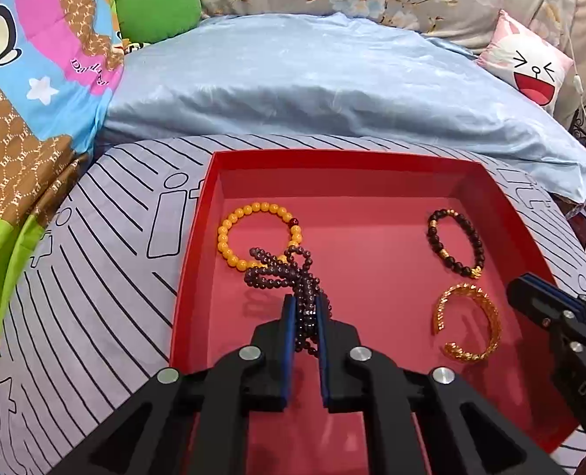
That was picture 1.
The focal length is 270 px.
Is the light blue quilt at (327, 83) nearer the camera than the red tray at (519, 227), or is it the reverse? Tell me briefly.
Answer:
The red tray, it seems.
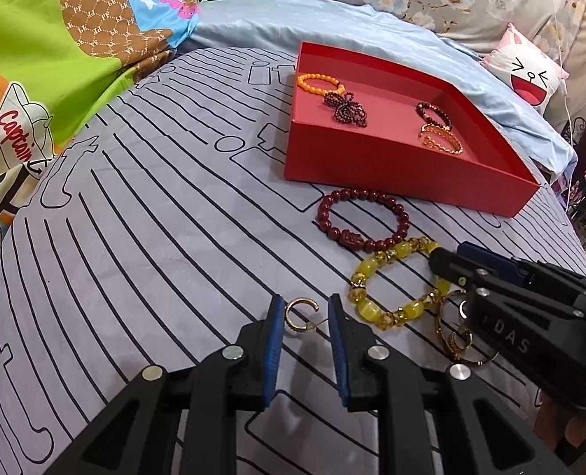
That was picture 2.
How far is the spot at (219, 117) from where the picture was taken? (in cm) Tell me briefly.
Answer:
The camera is 23.8 cm from the spot at (219, 117).
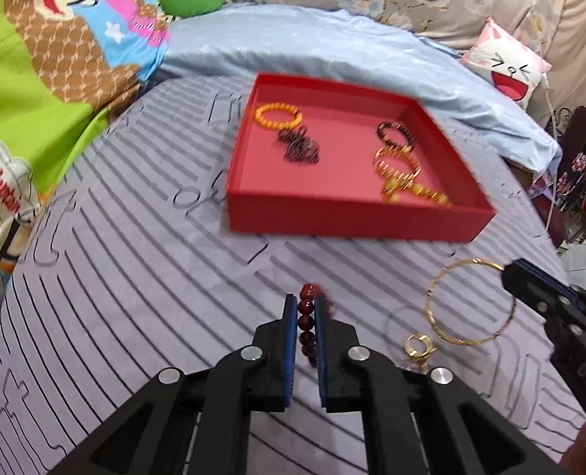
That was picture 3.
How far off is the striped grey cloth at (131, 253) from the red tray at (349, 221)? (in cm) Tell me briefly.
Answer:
Close to 18.2 cm.
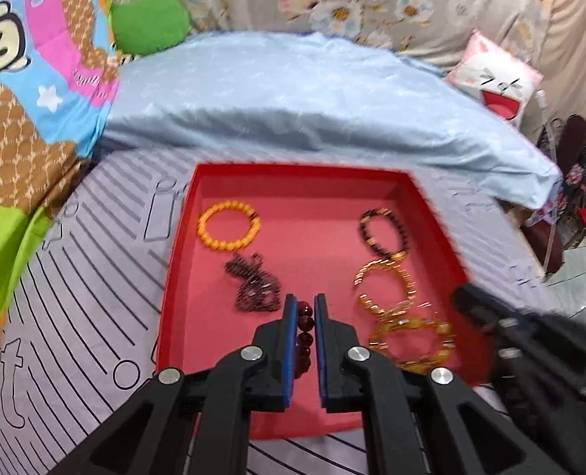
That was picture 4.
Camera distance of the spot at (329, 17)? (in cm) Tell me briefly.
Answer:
Somewhere near 83.1 cm.
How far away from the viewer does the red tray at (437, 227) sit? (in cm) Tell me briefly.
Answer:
I'd estimate 24.0 cm.
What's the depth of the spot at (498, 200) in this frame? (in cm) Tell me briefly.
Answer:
Looks like 49.8 cm.
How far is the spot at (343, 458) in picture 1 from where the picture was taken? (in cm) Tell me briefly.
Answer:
Looks like 10.9 cm.
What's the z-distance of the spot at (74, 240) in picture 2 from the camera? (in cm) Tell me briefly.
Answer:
It's roughly 14.0 cm from the lens.
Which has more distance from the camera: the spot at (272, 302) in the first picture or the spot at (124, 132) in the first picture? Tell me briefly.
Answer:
Farther: the spot at (124, 132) in the first picture
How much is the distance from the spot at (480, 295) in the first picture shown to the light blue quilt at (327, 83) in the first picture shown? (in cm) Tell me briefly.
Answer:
Straight line: 32.4 cm.
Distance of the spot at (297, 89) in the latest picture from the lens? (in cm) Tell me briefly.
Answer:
I'd estimate 47.3 cm.
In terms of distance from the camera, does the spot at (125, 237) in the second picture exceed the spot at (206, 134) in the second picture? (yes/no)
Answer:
no
